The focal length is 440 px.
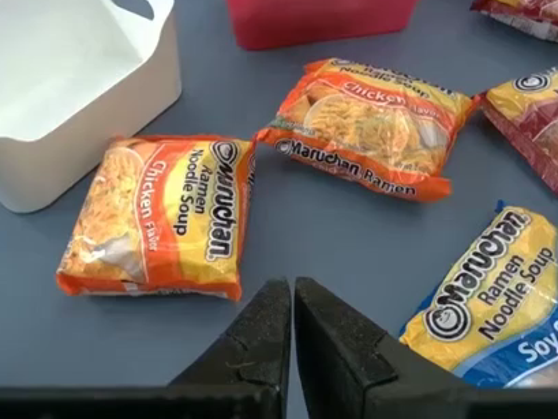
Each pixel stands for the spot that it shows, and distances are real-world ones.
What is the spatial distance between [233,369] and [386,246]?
0.794 ft

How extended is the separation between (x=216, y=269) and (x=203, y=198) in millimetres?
50

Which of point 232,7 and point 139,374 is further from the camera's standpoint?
point 232,7

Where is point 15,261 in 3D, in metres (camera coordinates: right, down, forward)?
(-0.180, 0.035, 0.289)

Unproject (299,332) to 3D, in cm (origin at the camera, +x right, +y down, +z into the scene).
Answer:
(0.4, 2.5, 9.1)

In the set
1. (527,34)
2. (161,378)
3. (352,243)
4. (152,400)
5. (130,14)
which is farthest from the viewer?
(527,34)

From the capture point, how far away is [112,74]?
40.2cm

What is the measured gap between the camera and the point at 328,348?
73 millimetres

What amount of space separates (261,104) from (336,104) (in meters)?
0.087

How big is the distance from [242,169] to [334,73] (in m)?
0.103

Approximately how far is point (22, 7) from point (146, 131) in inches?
5.68

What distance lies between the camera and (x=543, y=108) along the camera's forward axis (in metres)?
0.321

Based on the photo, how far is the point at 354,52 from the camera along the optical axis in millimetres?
416

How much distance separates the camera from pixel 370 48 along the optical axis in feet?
1.376

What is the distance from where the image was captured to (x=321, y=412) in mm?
78

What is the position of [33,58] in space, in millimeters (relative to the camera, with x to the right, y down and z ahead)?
(-214, -132, 372)

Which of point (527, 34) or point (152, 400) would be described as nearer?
point (152, 400)

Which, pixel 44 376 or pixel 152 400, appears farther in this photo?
pixel 44 376

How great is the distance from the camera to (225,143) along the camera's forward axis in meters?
0.305

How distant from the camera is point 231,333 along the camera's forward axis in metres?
0.074

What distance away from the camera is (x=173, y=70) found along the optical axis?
1.178 ft

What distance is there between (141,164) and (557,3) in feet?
1.230

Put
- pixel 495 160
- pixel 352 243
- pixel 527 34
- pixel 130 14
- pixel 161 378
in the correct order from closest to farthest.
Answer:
pixel 161 378
pixel 352 243
pixel 495 160
pixel 130 14
pixel 527 34
